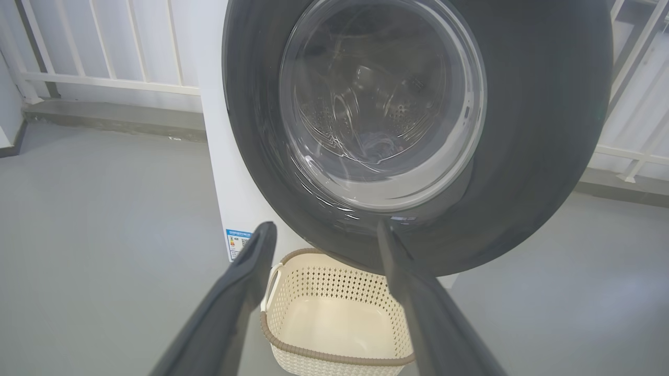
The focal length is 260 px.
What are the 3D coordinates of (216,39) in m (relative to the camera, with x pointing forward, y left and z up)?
(0.377, 0.181, 0.218)

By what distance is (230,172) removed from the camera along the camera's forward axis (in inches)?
19.69

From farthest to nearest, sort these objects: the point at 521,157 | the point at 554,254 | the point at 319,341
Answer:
the point at 554,254 > the point at 319,341 > the point at 521,157

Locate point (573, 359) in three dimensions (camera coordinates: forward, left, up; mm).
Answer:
(517, -520, -385)

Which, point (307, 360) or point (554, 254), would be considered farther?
point (554, 254)

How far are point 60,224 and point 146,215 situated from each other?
225 millimetres

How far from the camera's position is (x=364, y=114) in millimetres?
468

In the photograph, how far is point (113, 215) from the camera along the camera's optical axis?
0.74 meters

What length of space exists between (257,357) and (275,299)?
0.12m

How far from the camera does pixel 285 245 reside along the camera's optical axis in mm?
589

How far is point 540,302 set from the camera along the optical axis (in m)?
0.65

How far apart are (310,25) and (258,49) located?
8.4cm

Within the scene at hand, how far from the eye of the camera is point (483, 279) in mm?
706

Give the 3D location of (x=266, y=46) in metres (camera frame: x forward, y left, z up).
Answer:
(0.367, 0.101, 0.201)

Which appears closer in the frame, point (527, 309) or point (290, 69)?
point (290, 69)

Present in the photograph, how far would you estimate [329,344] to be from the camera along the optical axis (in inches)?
20.24

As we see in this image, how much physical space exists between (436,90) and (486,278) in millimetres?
578

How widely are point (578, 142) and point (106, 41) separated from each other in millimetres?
1588

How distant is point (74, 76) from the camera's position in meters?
1.13

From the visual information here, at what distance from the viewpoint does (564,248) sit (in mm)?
861

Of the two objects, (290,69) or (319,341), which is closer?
(290,69)

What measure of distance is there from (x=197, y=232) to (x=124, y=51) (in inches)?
37.79

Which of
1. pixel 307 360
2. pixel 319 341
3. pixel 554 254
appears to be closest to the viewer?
pixel 307 360
